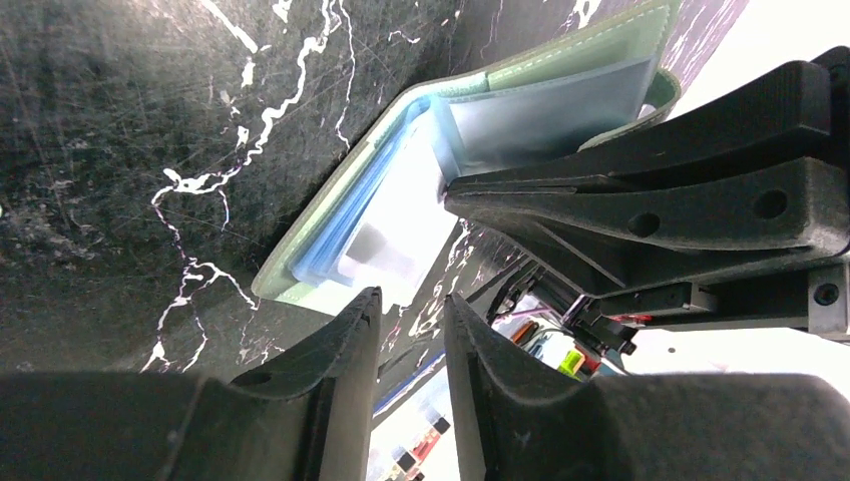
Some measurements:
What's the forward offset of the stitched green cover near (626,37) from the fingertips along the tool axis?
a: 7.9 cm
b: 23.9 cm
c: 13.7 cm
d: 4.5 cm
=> d
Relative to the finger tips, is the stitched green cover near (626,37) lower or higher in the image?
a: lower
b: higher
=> b
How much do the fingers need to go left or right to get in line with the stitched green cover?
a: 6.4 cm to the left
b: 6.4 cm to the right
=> b
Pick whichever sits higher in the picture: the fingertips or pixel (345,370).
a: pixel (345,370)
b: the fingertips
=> b
